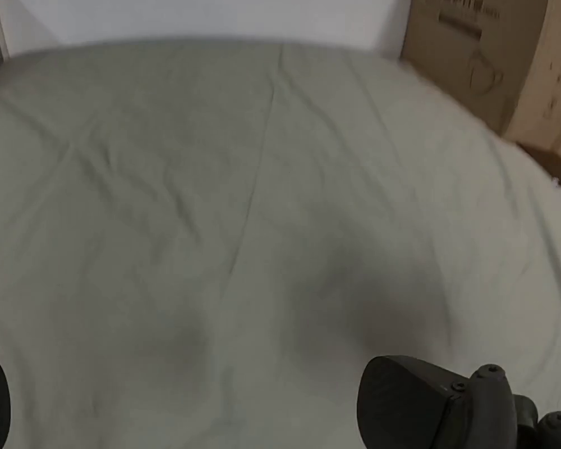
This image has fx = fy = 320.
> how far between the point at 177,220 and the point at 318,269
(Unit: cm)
Looks like 15.5 centimeters.
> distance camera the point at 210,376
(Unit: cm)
The depth is 22.2 centimeters.
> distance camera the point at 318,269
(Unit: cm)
Around 31.6 centimeters.
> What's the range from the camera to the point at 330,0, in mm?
Roughly 932 millimeters from the viewpoint.
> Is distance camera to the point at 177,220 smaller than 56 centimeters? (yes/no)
Yes.
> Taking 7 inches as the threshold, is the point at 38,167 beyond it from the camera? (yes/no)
Yes.
